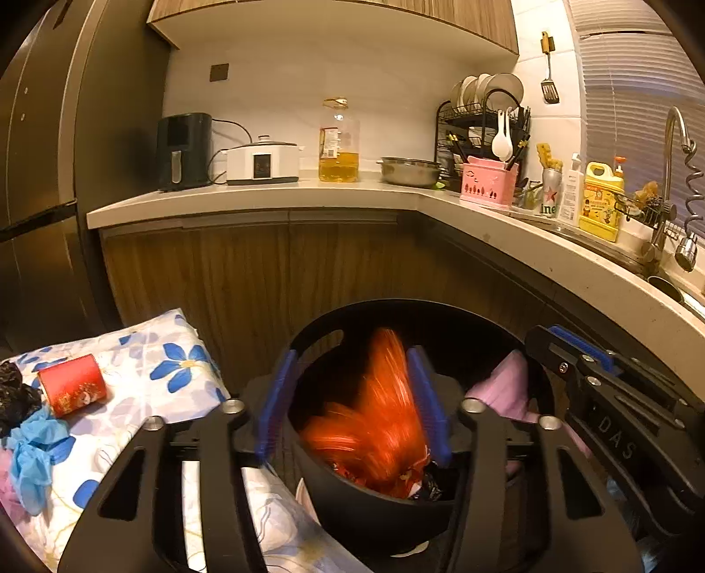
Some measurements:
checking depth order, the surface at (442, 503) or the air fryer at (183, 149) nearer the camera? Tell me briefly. Looks like the surface at (442, 503).
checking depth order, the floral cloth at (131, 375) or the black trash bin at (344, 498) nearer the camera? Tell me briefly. Looks like the black trash bin.
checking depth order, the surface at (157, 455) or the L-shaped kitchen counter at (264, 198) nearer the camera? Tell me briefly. Looks like the surface at (157, 455).
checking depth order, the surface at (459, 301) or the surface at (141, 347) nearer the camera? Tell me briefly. Looks like the surface at (141, 347).
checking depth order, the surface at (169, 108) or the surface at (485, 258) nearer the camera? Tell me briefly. Looks like the surface at (485, 258).
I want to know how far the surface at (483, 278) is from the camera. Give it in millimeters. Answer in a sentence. The camera is 479 mm from the surface at (483, 278).
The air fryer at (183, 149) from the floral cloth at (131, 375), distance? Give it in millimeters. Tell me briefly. roughly 866 mm
